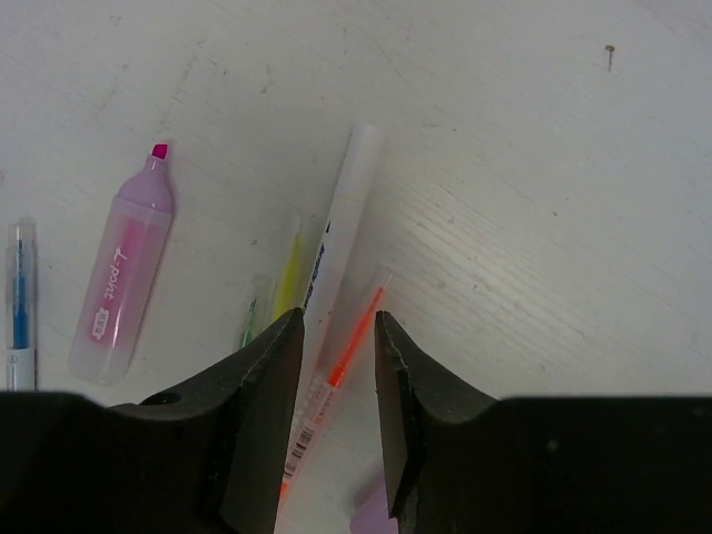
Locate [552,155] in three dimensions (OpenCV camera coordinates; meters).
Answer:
(0.080, -0.049, 0.177)

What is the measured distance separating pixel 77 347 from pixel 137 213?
0.204 ft

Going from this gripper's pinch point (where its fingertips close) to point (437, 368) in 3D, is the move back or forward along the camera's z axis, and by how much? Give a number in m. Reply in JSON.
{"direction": "back", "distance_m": 0.053}

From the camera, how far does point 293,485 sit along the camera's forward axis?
193 mm

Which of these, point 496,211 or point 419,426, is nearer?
point 419,426

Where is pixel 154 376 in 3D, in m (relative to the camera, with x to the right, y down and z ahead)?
(-0.089, 0.045, 0.190)

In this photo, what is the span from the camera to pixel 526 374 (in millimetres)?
186

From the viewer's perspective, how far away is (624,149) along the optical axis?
176 mm

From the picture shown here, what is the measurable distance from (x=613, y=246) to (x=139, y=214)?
0.19 meters

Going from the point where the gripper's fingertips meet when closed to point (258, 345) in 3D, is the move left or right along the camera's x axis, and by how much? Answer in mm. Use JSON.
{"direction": "left", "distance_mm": 18}

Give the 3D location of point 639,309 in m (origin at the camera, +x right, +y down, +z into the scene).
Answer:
(0.120, 0.015, 0.183)

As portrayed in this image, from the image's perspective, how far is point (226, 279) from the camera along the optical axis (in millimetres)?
185

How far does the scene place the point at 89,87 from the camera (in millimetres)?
179

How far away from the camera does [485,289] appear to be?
183mm

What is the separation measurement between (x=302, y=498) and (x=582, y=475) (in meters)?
0.19

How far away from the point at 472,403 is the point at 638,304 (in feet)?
0.48

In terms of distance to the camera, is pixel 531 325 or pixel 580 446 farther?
pixel 531 325

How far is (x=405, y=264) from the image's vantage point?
18.3 centimetres

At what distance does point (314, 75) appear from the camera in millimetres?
176

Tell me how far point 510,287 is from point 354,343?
70 millimetres

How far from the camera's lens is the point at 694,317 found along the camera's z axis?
182 millimetres

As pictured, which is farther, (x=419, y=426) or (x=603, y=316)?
(x=603, y=316)

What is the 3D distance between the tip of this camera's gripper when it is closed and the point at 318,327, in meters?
0.04

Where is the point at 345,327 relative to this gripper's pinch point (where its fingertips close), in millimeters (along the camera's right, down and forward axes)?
(2, 6, 36)

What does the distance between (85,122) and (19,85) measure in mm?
31
